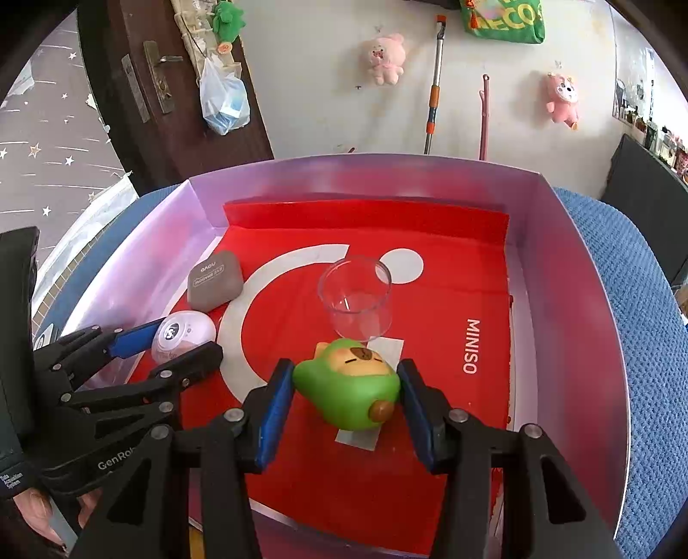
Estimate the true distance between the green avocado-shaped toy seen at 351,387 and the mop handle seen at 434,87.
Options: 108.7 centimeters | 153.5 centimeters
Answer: 108.7 centimeters
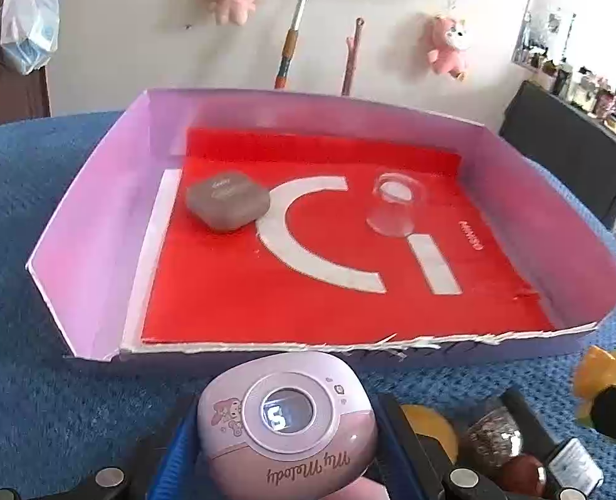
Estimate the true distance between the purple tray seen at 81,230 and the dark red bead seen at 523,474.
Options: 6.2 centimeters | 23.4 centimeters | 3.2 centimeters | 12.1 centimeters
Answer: 23.4 centimeters
